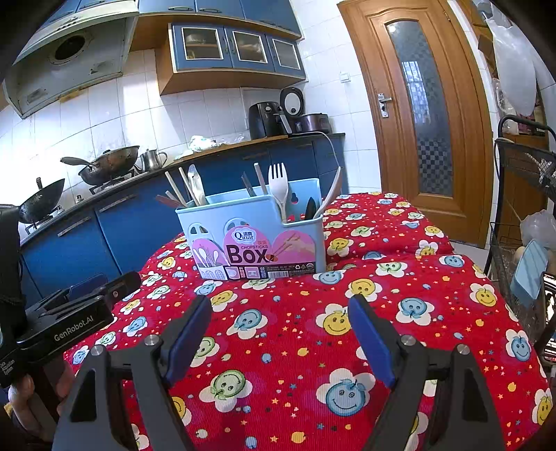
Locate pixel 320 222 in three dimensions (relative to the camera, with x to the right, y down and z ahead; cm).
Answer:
(4.8, -2.1, 24.1)

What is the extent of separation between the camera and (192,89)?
41.95 inches

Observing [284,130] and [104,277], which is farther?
[284,130]

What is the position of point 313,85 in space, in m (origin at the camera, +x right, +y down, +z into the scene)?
(0.283, -1.261, 1.379)

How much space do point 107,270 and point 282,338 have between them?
75.5 centimetres

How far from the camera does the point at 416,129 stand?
103.3 centimetres

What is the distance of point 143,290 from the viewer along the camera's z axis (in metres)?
0.299

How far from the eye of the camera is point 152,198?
26.77 inches

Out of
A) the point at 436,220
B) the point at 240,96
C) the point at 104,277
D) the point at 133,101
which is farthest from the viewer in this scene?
the point at 240,96

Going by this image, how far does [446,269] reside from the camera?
0.623 ft

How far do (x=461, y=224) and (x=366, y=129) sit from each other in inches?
37.82

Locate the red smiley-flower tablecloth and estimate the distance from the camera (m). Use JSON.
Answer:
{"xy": [299, 333], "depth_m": 0.175}

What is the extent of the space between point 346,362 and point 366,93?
1.622m

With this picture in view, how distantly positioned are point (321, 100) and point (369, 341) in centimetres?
179.8

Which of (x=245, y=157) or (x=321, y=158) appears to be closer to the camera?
(x=245, y=157)

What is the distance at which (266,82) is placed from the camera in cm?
131.0

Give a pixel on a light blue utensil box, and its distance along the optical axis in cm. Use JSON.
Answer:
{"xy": [257, 236], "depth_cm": 24.9}

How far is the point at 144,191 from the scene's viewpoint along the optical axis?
654mm

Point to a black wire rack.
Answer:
(521, 222)

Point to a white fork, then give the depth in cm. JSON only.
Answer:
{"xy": [279, 189], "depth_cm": 27.9}

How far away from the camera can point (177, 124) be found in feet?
3.583
